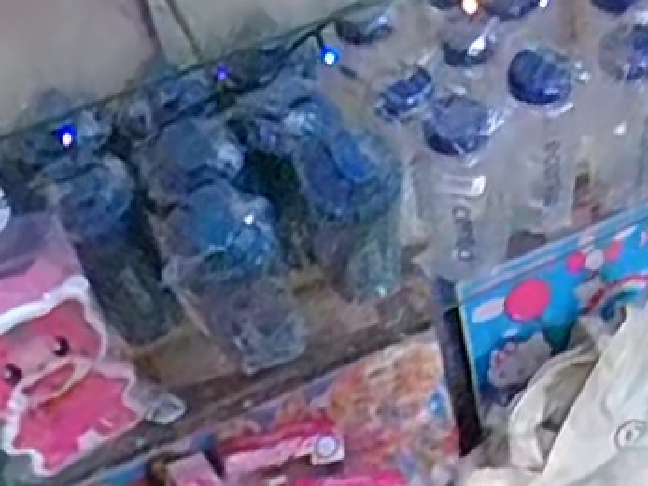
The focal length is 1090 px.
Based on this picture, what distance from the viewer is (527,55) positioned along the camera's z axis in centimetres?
91.9

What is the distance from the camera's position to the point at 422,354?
1.33 meters

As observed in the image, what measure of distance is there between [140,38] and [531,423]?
69.4 centimetres

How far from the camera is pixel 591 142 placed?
1.14m

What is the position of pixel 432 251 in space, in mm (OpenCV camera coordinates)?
(113, 9, 1119)

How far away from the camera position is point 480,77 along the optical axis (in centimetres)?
98.4

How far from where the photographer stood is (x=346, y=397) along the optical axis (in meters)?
1.32

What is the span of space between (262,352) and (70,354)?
0.546ft

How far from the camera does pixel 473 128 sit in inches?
35.61

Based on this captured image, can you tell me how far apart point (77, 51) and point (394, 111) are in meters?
0.29

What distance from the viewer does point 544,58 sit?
917 mm

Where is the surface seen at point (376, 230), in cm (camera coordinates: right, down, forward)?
(4.7, -1.1, 96.2)

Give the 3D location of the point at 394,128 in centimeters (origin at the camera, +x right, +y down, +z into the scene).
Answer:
(6.3, -10.1, 95.6)

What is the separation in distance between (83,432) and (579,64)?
1.754 ft

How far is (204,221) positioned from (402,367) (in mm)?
525

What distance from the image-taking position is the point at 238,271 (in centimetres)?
87.9

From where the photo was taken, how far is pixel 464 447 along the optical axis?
143.8 cm

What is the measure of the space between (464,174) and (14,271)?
1.248 ft
